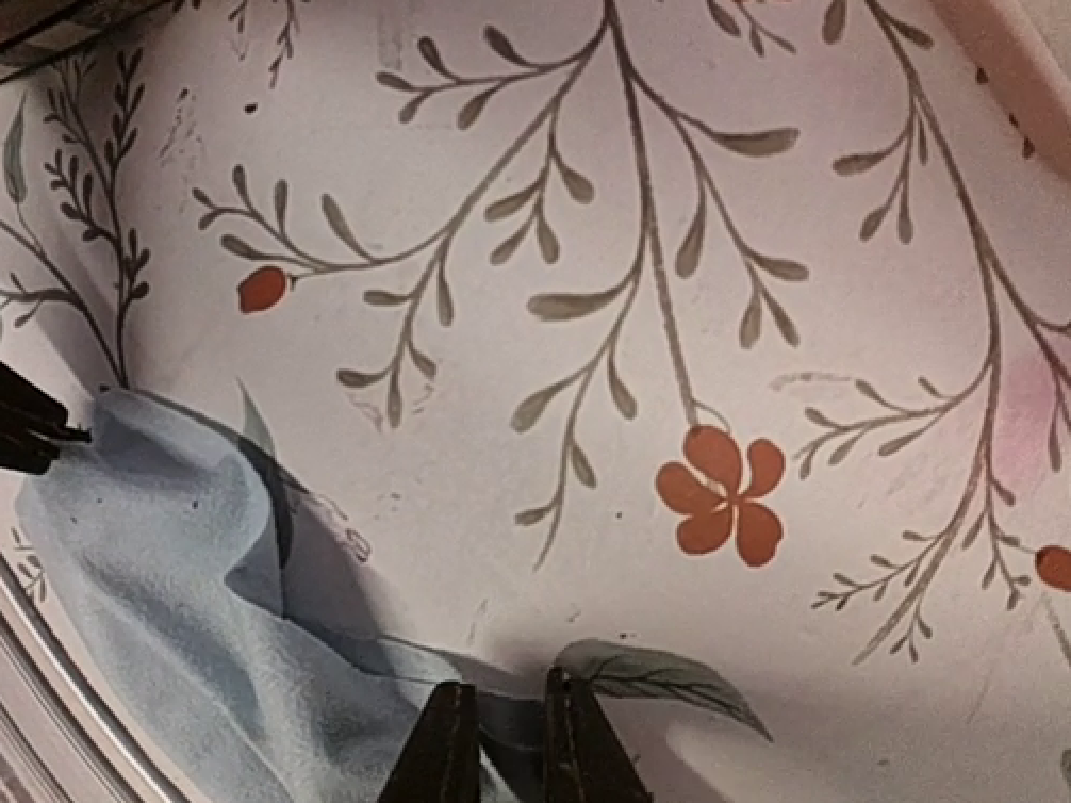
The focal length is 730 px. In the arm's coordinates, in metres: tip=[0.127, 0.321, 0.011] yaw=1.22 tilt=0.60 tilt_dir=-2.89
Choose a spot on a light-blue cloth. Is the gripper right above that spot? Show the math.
Light-blue cloth: pixel (286, 714)
Spot straight below the gripper: (519, 696)
Offset right in the image ~ -0.035 m
Offset up in the image ~ -0.005 m
Image right, in the arm's axes = (cos(yaw), sin(yaw)) = (cos(1.22), sin(1.22)) = (0.344, 0.939)
Image up, in the arm's axes = (-sin(yaw), cos(yaw)) = (-0.939, 0.344)
Move = offset right * image right + offset up * image up = -0.035 * (0.344, 0.939) + (-0.005) * (-0.939, 0.344) = (-0.007, -0.035) m
New position = tip + move = (0.127, 0.321) + (-0.007, -0.035) = (0.120, 0.286) m
Distance to move = sqrt((-0.007)**2 + (-0.035)**2) = 0.036 m
Lined up (within 0.02 m)? 0.036 >= 0.02, so no
